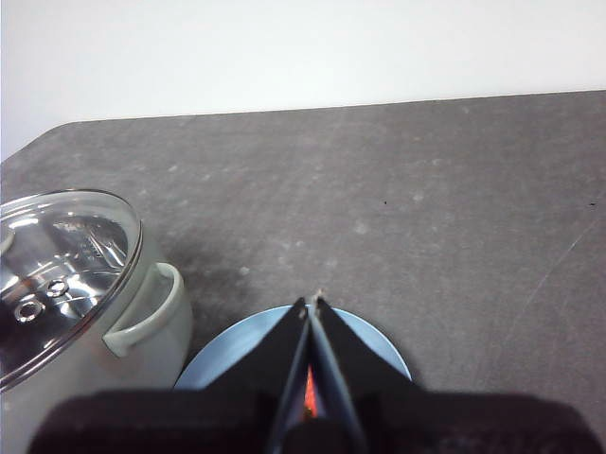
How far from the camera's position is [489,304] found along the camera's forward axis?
396 mm

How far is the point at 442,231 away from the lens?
481 millimetres

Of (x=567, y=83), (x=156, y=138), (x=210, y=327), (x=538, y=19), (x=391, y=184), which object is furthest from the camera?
(x=156, y=138)

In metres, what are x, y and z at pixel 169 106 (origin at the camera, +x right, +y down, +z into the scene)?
(-0.291, -0.248, 0.887)

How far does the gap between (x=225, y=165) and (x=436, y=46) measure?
15.20 inches

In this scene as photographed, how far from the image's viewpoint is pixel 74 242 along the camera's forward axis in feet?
1.40

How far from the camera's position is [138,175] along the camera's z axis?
717mm

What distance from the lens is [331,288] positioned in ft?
1.46

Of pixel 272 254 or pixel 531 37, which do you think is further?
pixel 531 37

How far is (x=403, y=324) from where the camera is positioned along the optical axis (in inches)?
15.58

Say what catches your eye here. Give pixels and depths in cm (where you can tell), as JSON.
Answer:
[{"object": "blue plate", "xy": [374, 345]}, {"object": "steamer", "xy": [77, 294], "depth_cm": 43.6}, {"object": "pumpkin", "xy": [310, 398]}]

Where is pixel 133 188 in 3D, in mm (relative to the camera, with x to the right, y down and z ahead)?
(-284, -60, 686)

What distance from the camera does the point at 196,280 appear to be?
0.49 m

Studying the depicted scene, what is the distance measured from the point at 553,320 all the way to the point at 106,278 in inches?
16.85

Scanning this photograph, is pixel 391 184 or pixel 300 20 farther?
pixel 300 20

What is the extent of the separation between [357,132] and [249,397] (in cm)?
66.5

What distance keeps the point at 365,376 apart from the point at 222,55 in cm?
79.8

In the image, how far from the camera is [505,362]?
0.35 meters
